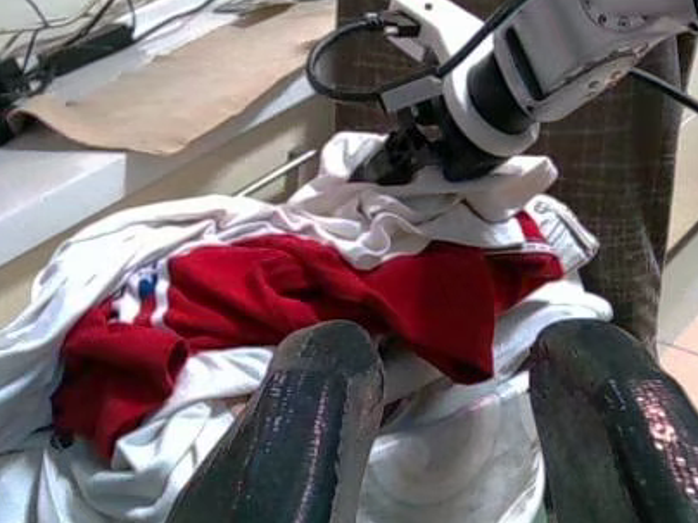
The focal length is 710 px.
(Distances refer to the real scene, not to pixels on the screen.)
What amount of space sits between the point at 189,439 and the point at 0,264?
0.341m

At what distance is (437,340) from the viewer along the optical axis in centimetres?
36.1

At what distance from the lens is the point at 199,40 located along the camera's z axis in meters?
0.889

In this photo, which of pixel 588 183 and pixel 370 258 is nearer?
pixel 370 258

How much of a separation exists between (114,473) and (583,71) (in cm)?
27.9

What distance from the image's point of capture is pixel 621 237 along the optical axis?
0.513m

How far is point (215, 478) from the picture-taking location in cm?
6.5

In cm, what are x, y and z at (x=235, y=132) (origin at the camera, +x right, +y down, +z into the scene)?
(-10.9, -12.5, 68.9)

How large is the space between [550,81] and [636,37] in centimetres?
4.7

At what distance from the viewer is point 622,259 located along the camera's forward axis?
0.517m

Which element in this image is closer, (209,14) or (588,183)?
(588,183)

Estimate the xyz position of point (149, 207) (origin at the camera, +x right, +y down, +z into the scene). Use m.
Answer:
(-0.116, -0.030, 0.414)

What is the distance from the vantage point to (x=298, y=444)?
6.6cm

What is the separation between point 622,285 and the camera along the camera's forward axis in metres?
0.522

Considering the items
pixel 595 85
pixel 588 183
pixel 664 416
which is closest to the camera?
pixel 664 416

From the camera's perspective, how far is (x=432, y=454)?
369 mm

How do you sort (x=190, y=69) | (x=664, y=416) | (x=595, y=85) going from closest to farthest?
(x=664, y=416) → (x=595, y=85) → (x=190, y=69)

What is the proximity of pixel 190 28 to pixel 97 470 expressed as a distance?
31.10 inches

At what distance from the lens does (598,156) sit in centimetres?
50.1

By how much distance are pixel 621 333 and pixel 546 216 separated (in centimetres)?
39.0

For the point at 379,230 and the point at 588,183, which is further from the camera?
the point at 588,183

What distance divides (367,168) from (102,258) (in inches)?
6.38

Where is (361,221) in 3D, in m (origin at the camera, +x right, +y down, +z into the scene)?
(0.008, -0.022, 0.397)
